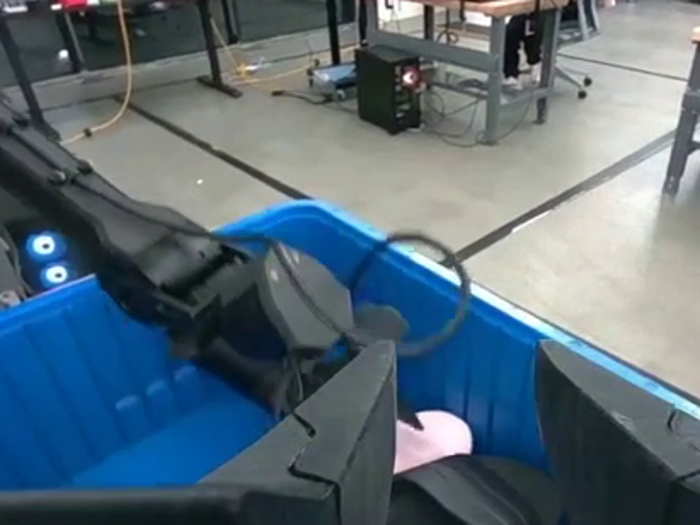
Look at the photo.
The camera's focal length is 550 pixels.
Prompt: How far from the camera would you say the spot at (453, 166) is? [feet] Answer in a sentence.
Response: The spot at (453, 166) sits about 10.5 feet away.

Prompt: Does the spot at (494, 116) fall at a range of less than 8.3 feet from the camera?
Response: nope

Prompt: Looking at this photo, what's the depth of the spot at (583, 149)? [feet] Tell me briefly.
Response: Somewhere near 10.8 feet.

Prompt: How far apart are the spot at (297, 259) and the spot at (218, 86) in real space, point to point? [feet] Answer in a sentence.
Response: It comes to 15.4 feet.

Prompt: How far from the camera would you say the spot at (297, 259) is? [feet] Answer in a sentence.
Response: That's 1.2 feet.

